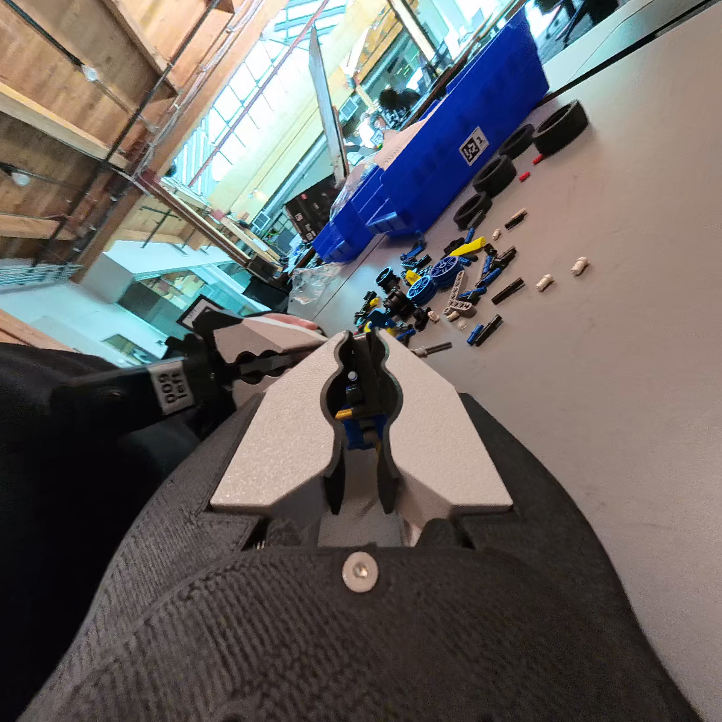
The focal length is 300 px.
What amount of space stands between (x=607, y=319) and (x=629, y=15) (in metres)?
0.519

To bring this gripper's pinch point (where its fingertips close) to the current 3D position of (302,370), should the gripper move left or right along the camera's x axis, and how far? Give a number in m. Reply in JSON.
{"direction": "left", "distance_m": 0.020}

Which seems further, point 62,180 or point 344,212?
point 62,180

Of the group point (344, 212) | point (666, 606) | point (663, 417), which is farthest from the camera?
point (344, 212)

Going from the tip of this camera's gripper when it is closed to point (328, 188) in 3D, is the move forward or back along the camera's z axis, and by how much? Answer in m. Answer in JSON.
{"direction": "forward", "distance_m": 1.422}

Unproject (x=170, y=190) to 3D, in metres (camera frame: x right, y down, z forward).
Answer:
(-3.027, -2.710, 4.804)

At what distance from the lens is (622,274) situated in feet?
0.517

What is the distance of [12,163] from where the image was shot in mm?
2997

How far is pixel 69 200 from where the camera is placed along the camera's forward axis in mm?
3890

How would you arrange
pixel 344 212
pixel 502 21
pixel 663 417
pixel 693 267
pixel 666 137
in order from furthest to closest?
pixel 502 21 → pixel 344 212 → pixel 666 137 → pixel 693 267 → pixel 663 417

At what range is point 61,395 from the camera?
0.585 feet

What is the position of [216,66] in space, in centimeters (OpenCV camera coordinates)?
(-191.0, -388.8, 400.2)

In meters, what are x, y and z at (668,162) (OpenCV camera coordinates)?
(0.185, -0.120, 0.182)

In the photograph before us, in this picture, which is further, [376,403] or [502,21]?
[502,21]

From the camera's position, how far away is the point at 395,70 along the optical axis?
15.152 ft

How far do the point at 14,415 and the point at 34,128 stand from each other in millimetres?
4630

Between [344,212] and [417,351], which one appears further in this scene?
[344,212]

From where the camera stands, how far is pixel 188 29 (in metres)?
3.730

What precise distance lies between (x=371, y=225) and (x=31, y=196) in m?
4.961

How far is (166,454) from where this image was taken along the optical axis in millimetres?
289

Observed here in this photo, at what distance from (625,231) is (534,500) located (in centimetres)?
19.0

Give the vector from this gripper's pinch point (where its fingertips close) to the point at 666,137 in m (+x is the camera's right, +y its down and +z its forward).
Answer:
(0.198, -0.131, 0.044)

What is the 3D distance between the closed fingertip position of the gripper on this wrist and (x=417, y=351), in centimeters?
4.1

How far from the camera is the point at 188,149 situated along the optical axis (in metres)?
4.954

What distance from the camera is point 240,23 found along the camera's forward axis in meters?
3.792

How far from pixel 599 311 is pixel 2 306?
4.887 metres

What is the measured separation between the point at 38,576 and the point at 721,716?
297mm
